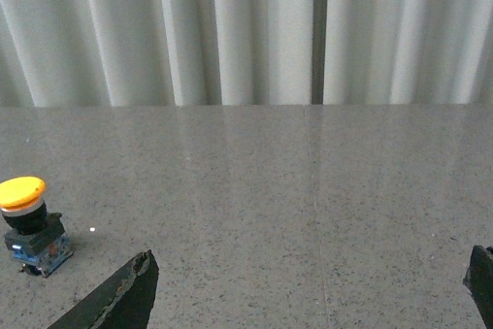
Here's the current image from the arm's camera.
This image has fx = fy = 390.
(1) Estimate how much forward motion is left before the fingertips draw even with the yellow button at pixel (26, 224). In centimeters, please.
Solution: around 15.8 cm
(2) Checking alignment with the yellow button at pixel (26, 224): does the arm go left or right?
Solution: left
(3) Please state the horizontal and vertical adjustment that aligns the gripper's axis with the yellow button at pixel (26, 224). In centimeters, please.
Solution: left by 19.5 cm, down by 11.1 cm
